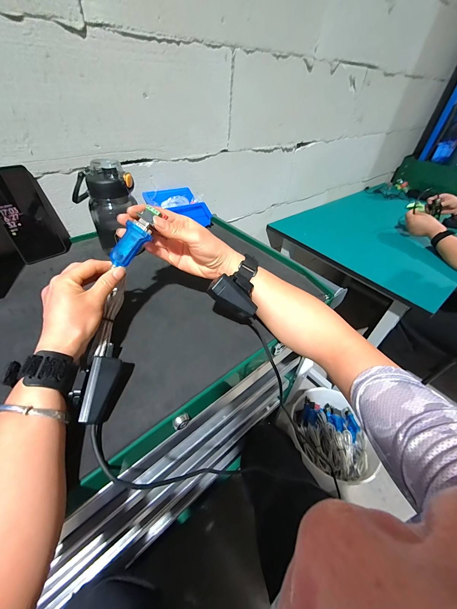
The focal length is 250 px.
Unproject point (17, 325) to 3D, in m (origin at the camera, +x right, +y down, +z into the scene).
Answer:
(-0.324, 0.032, 0.378)

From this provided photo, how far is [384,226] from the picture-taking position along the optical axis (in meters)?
1.04

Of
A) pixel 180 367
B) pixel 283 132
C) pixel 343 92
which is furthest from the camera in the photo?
pixel 343 92

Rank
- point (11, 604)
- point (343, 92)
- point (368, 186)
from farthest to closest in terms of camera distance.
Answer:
1. point (368, 186)
2. point (343, 92)
3. point (11, 604)

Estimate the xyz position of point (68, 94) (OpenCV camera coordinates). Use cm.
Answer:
(-27.6, -36.2, 42.4)

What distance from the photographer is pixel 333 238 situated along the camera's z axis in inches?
37.03

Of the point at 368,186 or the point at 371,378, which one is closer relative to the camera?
the point at 371,378

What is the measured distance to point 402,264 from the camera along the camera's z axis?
2.714 feet

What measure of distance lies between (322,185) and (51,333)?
1.17m

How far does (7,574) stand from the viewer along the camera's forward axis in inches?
6.29

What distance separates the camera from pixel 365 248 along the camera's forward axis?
0.92m

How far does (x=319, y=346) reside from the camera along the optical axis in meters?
0.34

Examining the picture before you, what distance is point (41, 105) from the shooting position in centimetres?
41.1

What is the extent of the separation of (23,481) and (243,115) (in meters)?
0.82

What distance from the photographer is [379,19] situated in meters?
0.80

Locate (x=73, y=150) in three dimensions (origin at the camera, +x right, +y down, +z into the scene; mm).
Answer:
(-296, -294, 470)

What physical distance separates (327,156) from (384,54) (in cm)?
37.7

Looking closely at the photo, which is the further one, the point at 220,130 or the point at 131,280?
the point at 220,130

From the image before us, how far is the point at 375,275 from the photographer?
77.8 cm

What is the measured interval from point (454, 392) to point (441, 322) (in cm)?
68.5

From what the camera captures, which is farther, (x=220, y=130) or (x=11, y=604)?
(x=220, y=130)

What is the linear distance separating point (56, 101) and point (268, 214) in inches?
27.46

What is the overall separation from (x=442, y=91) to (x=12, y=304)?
2.13 m
